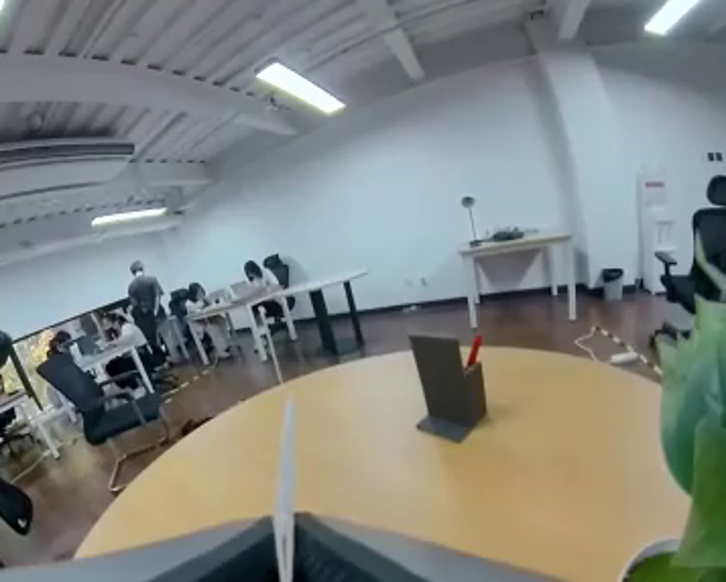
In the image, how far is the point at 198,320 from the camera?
12.820ft

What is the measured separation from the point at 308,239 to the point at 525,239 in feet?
9.042

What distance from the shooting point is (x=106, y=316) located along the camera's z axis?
2724mm

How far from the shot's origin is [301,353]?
3.459 metres

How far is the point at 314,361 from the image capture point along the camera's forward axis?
3.128 metres

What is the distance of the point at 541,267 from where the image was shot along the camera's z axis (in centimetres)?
351.9

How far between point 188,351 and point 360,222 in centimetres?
354.1

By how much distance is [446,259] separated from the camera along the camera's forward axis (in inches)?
152.97

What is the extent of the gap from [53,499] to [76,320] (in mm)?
3693

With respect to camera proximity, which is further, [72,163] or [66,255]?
[66,255]

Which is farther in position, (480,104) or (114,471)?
(480,104)

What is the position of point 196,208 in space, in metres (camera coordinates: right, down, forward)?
(-2.810, -1.554, 4.866)

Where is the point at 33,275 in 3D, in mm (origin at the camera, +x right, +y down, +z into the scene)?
(-4921, -542, 3072)

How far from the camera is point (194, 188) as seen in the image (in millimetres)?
4768

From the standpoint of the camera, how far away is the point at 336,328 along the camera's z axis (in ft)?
13.528

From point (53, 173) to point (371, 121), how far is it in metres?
3.526

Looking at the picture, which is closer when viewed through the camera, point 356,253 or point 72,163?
point 72,163

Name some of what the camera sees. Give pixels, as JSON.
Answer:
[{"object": "thin white card", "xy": [283, 462]}]
